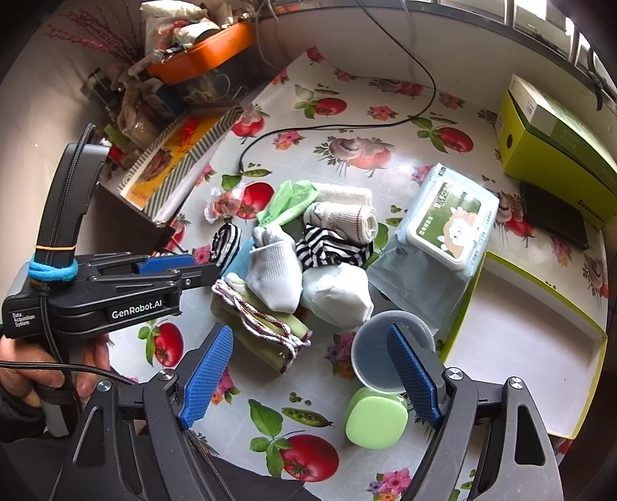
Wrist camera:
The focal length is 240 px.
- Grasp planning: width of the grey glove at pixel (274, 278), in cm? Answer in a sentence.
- In reality, the grey glove at pixel (274, 278) is 5 cm wide.
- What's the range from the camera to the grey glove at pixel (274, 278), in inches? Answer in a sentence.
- The grey glove at pixel (274, 278) has a depth from the camera of 9 in.
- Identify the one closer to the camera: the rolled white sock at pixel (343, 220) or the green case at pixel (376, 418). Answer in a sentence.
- In the depth comparison of the rolled white sock at pixel (343, 220) and the green case at pixel (376, 418), the closer one is the green case.
